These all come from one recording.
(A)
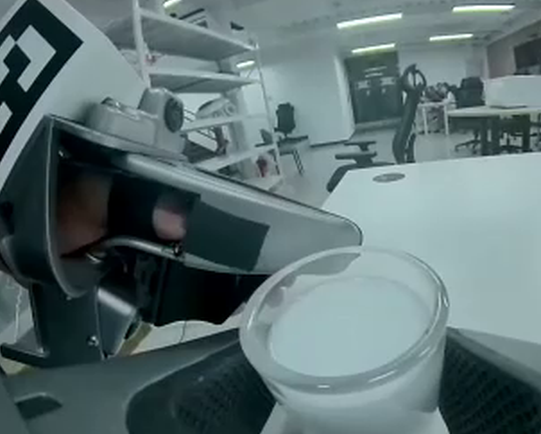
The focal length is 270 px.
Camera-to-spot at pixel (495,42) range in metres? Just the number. 3.92
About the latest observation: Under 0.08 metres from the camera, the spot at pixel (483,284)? No
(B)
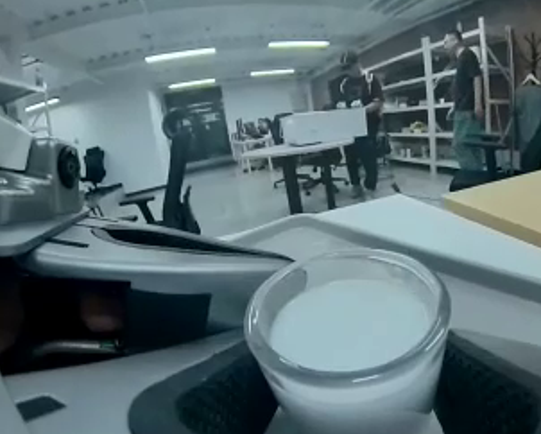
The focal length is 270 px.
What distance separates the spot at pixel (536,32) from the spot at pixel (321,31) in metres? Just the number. 4.03
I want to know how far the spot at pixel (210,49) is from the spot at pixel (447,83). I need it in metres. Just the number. 4.04
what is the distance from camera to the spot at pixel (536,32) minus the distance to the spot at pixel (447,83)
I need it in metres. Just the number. -1.31
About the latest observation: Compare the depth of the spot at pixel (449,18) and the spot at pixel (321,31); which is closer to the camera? spot at pixel (449,18)
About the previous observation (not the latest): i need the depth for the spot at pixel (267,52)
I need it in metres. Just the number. 6.12
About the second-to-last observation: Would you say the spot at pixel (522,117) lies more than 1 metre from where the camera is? Yes
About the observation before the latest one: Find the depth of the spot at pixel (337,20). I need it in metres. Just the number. 4.57
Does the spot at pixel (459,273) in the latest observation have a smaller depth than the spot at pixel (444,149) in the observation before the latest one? Yes
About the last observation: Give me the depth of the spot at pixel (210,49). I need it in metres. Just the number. 4.52
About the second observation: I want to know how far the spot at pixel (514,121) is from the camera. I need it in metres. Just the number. 2.00
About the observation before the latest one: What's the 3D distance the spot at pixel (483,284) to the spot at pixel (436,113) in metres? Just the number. 6.50
